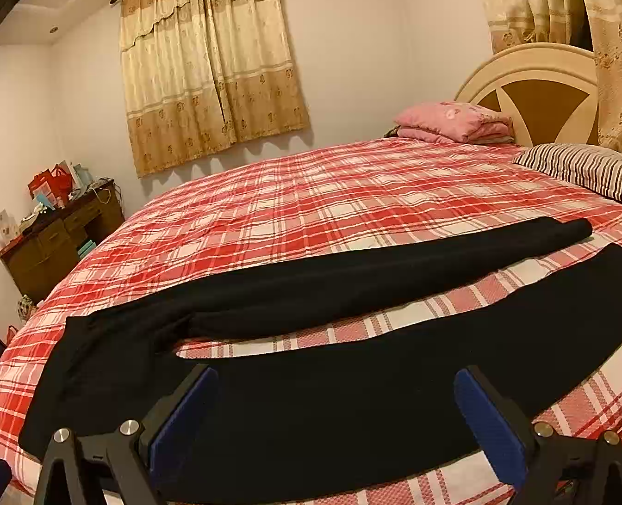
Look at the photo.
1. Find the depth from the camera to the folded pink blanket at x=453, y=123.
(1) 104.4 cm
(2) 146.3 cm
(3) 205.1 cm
(1) 104.4 cm
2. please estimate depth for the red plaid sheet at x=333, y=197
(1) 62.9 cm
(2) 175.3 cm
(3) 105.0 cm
(1) 62.9 cm
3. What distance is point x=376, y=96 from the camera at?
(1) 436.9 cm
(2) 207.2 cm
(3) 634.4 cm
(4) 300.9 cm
(2) 207.2 cm
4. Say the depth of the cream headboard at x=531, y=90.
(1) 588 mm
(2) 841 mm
(2) 841 mm
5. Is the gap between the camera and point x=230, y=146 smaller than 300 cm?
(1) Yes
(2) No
(1) Yes
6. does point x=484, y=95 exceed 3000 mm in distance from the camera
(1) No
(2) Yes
(1) No
